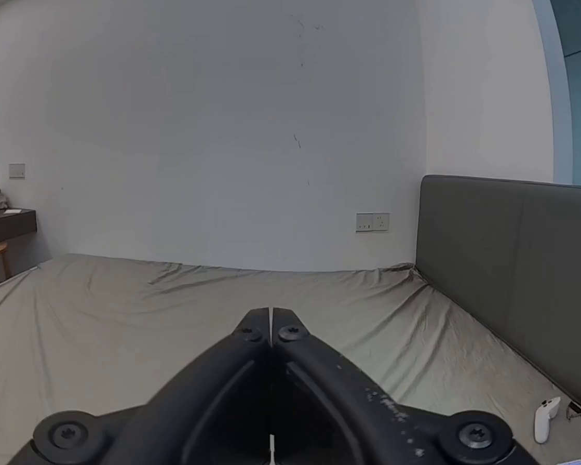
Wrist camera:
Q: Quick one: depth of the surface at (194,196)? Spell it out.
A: one hundred forty centimetres
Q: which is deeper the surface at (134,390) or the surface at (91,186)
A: the surface at (91,186)
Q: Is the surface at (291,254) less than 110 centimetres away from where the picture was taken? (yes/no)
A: no
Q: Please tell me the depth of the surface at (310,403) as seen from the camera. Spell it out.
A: seven centimetres
